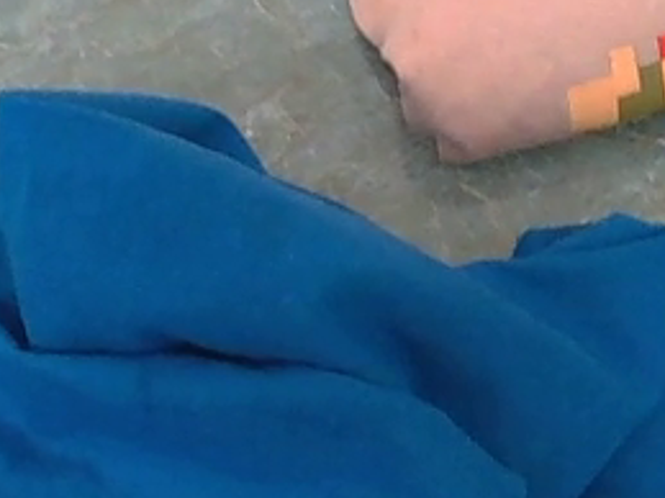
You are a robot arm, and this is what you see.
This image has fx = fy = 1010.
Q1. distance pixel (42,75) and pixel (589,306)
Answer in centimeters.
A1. I get 23.5 cm.

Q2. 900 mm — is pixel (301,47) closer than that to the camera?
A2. yes

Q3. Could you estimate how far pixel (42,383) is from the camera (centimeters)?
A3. Around 21.9 cm.

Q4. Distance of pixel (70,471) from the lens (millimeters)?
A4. It's roughly 218 mm from the lens.

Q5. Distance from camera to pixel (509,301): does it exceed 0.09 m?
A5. yes

